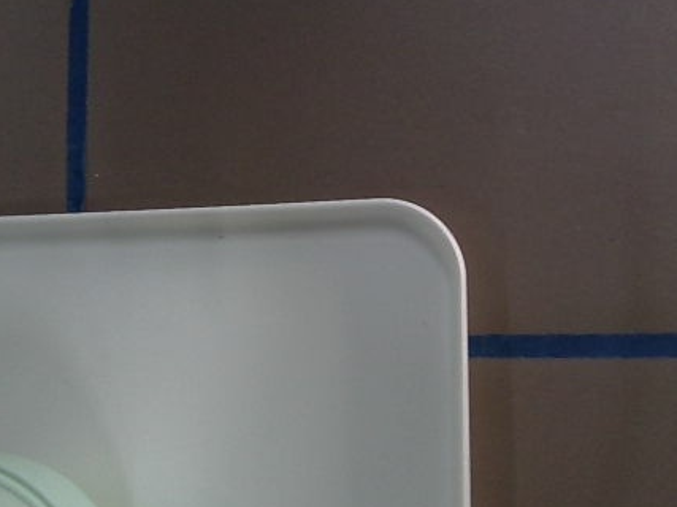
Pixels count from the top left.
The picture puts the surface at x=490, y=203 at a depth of 306 mm.
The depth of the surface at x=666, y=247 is 291 mm.
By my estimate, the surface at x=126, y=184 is 339 mm from the camera.
